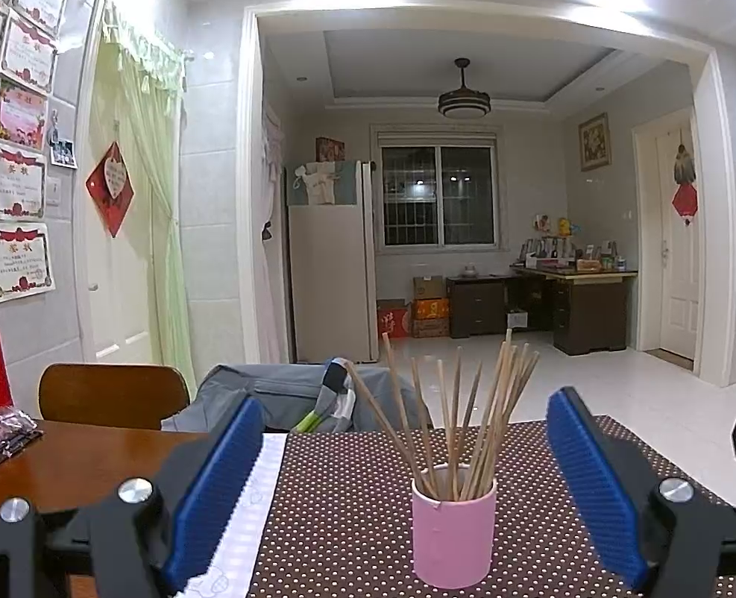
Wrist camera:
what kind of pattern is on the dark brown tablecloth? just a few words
small light polka dots
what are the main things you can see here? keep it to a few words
cup of sticks, table, chair, fridge, window, desk, boxes, ceiling light, curtains, wall certificates
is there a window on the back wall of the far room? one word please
yes
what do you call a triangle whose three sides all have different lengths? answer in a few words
a scalene triangle
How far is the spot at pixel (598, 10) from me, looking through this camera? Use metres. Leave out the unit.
2.15
